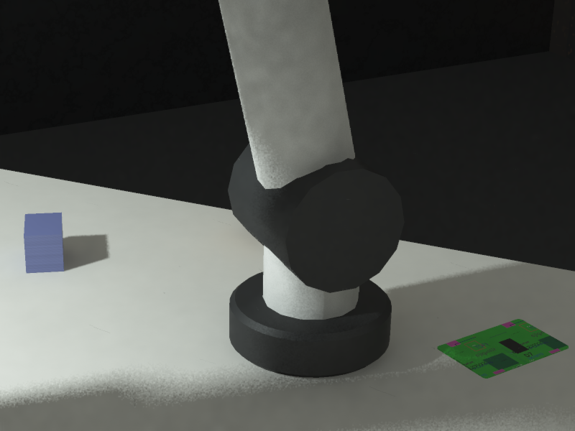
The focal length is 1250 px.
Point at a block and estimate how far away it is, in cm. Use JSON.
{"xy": [44, 243], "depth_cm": 102.0}
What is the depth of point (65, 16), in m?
3.58
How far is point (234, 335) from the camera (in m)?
0.91
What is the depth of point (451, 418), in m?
0.84
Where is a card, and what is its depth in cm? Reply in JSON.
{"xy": [502, 348], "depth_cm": 92.9}
